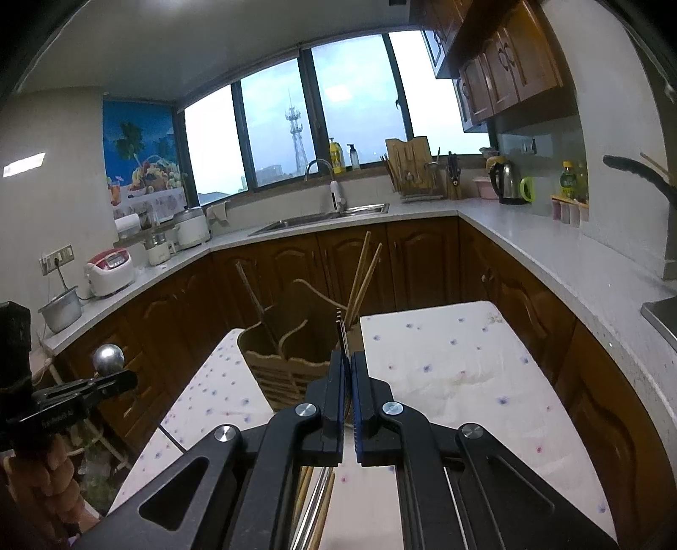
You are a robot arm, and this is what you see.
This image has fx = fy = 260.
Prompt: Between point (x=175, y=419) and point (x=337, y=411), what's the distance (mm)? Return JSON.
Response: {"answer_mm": 445}

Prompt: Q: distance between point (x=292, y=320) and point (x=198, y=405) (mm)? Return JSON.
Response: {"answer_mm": 259}

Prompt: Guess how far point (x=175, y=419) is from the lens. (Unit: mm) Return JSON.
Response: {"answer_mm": 353}

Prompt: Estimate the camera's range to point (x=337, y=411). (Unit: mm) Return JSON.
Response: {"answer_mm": 81}

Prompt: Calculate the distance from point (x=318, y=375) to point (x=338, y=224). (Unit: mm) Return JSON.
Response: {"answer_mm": 1054}

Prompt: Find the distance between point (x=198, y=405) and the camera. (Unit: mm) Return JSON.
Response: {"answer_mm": 388}

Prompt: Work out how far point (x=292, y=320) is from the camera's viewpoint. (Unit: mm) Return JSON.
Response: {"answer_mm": 346}

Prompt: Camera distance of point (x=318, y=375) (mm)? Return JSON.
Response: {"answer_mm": 285}

